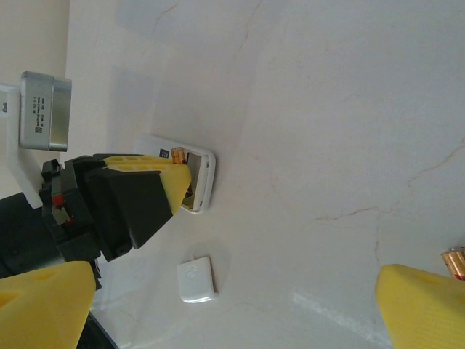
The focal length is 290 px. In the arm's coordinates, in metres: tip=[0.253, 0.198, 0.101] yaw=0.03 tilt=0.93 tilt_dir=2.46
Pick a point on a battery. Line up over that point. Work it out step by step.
Battery: pixel (454, 257)
Going straight down, the gripper lands at: (351, 245)
Gap right in the image ~ 0.046 m
Gap up in the image ~ 0.001 m
Image right, in the arm's axes = (cos(yaw), sin(yaw)) = (cos(0.03), sin(0.03)) = (1.000, 0.030)
Image up, in the arm's axes = (-sin(yaw), cos(yaw)) = (-0.030, 1.000)
Move = gap right * image right + gap up * image up = 0.046 * (1.000, 0.030) + 0.001 * (-0.030, 1.000) = (0.046, 0.002) m
Target = tip + move = (0.253, 0.198) + (0.046, 0.002) = (0.299, 0.200) m
Length of the move = sqrt(0.046**2 + 0.002**2) = 0.046 m
Lined up before the move (within 0.02 m)? 0.046 >= 0.02, so no
